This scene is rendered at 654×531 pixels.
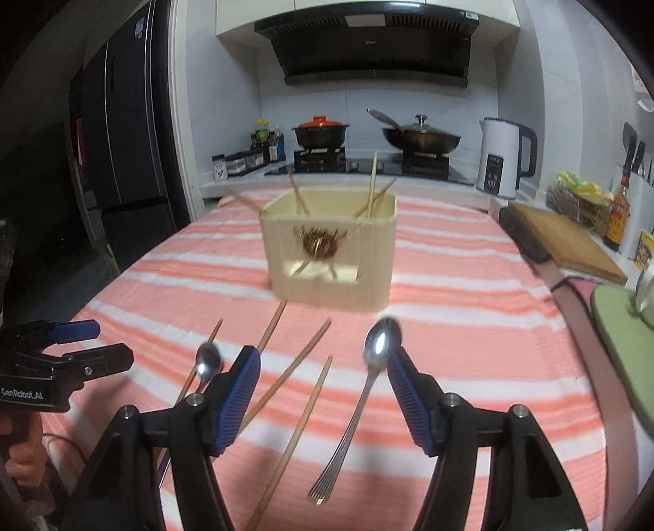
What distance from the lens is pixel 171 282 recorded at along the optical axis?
0.402 m

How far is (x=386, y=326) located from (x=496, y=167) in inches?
25.52

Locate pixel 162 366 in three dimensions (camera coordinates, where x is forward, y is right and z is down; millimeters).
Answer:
(249, -195, 103)

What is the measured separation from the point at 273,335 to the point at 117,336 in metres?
0.260

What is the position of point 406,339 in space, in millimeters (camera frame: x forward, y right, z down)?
(273, 97, 65)

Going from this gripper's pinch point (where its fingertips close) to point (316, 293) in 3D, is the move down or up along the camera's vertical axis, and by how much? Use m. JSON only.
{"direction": "up", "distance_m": 0.023}

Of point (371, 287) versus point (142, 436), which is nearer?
point (142, 436)

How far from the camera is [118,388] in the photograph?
0.697 feet

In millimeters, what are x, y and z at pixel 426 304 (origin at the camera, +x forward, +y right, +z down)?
(318, 139, 29)

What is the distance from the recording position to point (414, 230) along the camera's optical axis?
0.517 m

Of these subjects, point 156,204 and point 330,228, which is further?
point 156,204

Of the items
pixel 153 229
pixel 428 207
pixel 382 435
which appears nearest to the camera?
pixel 382 435

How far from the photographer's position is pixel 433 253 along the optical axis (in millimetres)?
428

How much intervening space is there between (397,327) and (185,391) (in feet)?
0.793

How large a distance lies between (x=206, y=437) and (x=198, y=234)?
0.619 m

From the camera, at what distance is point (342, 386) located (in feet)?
0.754

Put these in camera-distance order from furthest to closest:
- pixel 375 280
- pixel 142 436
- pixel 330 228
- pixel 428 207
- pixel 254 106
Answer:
1. pixel 254 106
2. pixel 428 207
3. pixel 375 280
4. pixel 330 228
5. pixel 142 436

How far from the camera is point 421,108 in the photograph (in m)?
0.938

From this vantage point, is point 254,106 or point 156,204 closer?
point 156,204

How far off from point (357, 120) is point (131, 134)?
110.8 centimetres

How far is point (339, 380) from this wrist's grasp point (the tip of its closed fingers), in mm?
124

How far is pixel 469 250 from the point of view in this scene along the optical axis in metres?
0.430

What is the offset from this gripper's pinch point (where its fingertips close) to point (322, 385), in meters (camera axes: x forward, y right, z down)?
(0.103, -0.001, 0.064)

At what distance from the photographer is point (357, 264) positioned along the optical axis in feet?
0.908

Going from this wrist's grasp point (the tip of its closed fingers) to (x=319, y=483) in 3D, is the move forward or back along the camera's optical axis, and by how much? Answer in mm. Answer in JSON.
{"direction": "forward", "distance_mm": 21}

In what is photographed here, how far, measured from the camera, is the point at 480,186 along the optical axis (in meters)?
0.629

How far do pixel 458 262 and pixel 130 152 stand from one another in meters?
1.328
